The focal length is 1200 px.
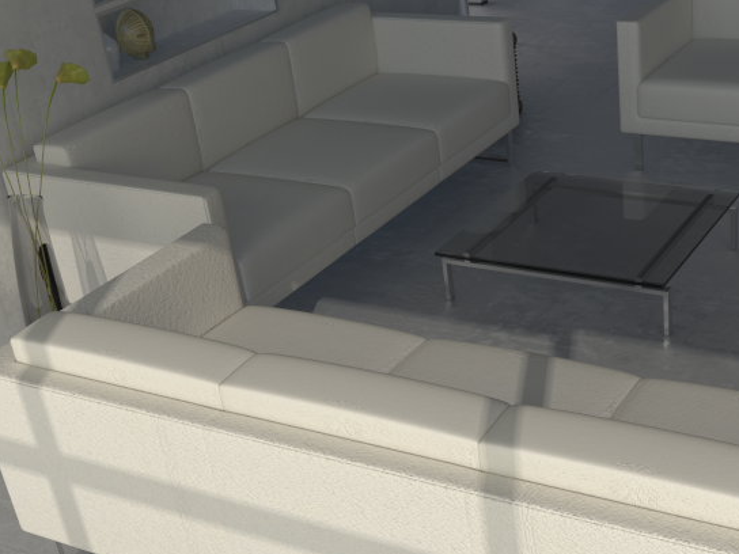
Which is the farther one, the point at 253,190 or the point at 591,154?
the point at 591,154

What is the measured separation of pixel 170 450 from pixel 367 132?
87.1 inches

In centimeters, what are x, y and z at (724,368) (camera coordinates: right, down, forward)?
(101, 26, 333)

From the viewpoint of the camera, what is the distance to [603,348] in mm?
3533

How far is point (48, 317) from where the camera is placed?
8.84 feet

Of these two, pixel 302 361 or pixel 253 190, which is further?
pixel 253 190

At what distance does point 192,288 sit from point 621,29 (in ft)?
7.25

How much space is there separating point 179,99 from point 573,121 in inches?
77.3

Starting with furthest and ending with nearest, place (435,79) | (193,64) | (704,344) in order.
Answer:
(435,79) → (193,64) → (704,344)

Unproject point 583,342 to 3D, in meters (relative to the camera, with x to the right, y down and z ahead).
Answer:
(0.64, 0.20, 3.58)

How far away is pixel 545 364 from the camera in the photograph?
2.76 metres

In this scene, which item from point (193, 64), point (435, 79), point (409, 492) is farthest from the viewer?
point (435, 79)

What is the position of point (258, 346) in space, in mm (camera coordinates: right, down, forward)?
(-271, 174, 3020)

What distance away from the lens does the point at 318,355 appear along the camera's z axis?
294 cm

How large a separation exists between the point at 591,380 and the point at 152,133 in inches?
77.1

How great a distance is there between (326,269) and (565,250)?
0.95 meters

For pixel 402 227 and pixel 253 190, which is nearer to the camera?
pixel 253 190

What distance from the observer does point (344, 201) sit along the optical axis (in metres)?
3.95

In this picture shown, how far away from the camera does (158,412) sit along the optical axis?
2.38m

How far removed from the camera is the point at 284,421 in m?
2.28

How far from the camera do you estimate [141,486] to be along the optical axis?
2507mm

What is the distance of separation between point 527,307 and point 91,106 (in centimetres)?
159

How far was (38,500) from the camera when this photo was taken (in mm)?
2747
